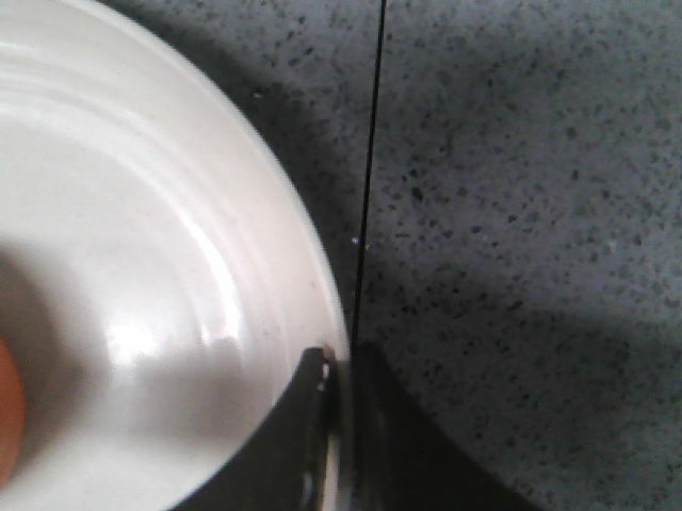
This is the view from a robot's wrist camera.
Given the point at x=360, y=343 and the point at x=321, y=415, return the one closer to the camera.
(A) the point at x=360, y=343 (B) the point at x=321, y=415
(B) the point at x=321, y=415
Based on this photo, what's the distance between the point at x=76, y=299 and the point at x=665, y=466?
(A) 42 mm (B) 323 mm (C) 163 mm (D) 83 mm
(C) 163 mm
What distance separates the point at x=91, y=254 from the camera?
(A) 262 mm (B) 517 mm (C) 132 mm (D) 1023 mm
(C) 132 mm
Tell me how far into the scene the point at x=242, y=317 sits, measured from the camera.
(A) 74 mm (B) 133 mm
(B) 133 mm
What's the camera's distance to the point at x=585, y=417?
(A) 216 mm (B) 145 mm
(B) 145 mm
the depth at the point at x=665, y=466?
(A) 71 mm (B) 146 mm
(B) 146 mm
Tell me the distance from the viewpoint to the point at x=76, y=299.
(A) 132 mm (B) 81 mm
(A) 132 mm
